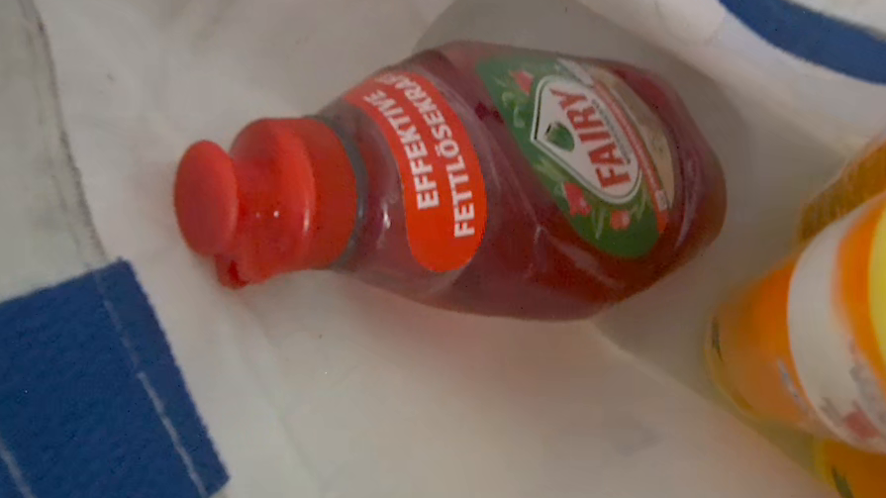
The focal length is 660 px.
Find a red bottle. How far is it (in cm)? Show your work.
Position in the image: (502, 180)
Edge pixels: (438, 306), (466, 43)
Span in the image = √((466 − 438)² + (306 − 43)²) = 264 px
True span ≈ 7.5 cm
Distance from the camera = focal length × true span / span in the image = 660 × 7.5 / 264 = 18.8 cm
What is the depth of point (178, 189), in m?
0.14
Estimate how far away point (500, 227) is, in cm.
18.3
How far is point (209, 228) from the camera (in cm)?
13.8
